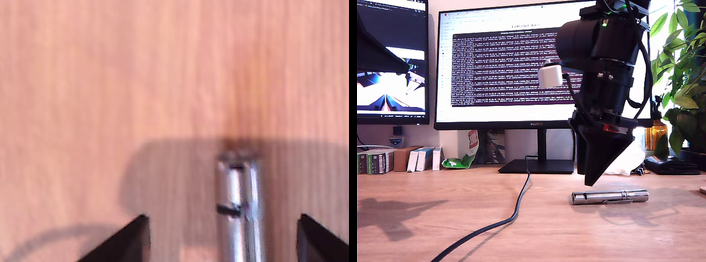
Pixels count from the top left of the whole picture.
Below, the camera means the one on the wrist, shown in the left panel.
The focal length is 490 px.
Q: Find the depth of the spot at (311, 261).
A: Approximately 11.3 cm
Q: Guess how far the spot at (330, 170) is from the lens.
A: Approximately 17.4 cm
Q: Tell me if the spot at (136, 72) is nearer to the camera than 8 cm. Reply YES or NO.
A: NO
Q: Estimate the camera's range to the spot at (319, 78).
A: Approximately 16.9 cm
